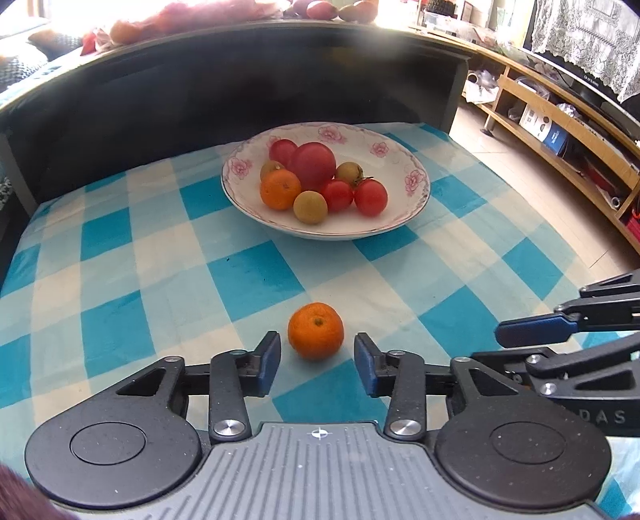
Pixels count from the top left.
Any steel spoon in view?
No
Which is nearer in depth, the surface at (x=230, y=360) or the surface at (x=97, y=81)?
surface at (x=230, y=360)
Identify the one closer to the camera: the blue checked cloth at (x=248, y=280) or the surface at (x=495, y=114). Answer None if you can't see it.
blue checked cloth at (x=248, y=280)
